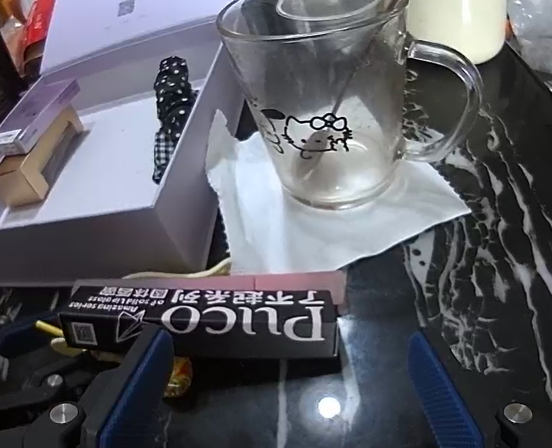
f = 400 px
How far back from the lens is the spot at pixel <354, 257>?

The depth is 7.7in.

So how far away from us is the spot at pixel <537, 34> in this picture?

Looks like 53.6in.

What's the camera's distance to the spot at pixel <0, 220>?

About 11.6in from the camera.

